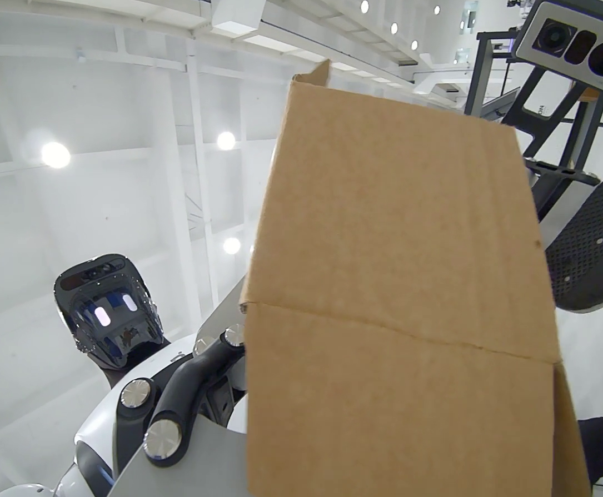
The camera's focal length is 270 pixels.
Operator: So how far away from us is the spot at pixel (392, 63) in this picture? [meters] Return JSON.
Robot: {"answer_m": 4.94}
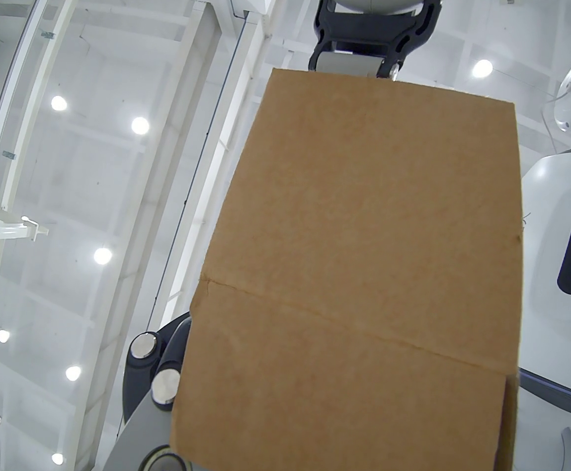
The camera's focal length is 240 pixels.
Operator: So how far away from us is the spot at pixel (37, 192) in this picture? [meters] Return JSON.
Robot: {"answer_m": 3.21}
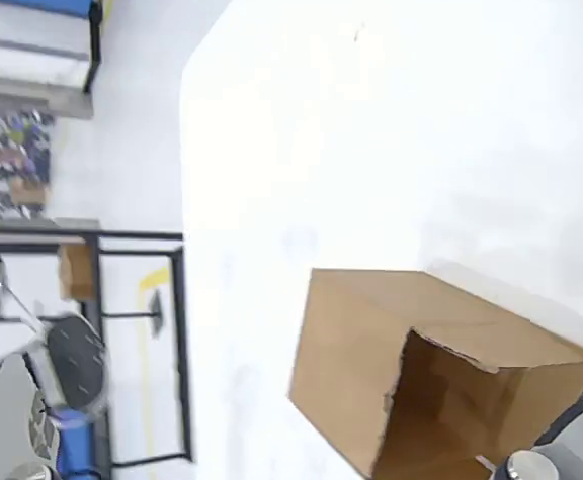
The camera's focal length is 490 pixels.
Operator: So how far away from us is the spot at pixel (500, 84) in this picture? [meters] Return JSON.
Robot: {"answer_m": 0.26}
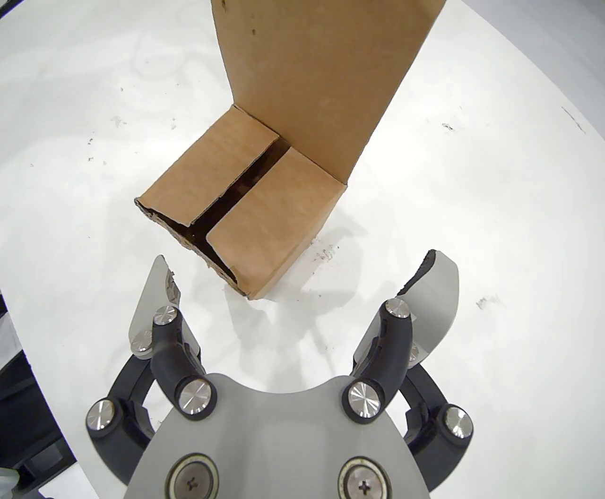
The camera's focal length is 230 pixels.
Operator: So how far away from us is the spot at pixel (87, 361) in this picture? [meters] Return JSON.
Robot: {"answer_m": 0.19}
